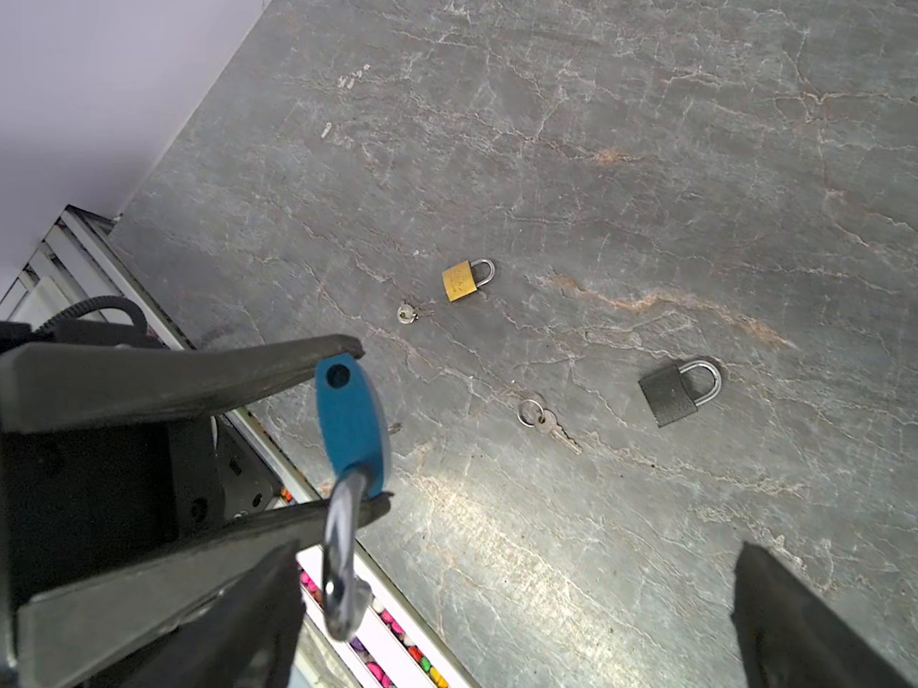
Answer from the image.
**Question:** Is nudging the dark grey padlock to the right in the camera frame the way to close the gap between it and the gripper?
**Answer:** no

**Question:** Could the gripper sweep through the whole right half of the photo and hit the dark grey padlock?
**Answer:** yes

